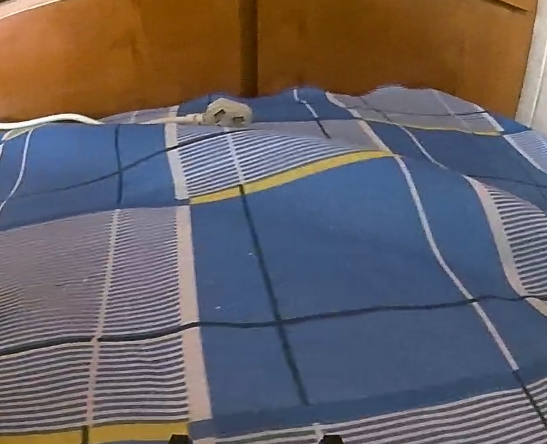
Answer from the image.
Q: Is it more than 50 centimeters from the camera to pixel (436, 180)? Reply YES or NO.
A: NO
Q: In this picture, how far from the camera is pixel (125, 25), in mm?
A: 391 millimeters
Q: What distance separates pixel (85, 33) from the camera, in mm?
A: 384 millimeters
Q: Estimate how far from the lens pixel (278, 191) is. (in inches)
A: 9.8 inches
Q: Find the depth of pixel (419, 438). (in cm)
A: 12.1 centimeters
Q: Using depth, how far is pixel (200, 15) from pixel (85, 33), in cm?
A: 12.2 centimeters
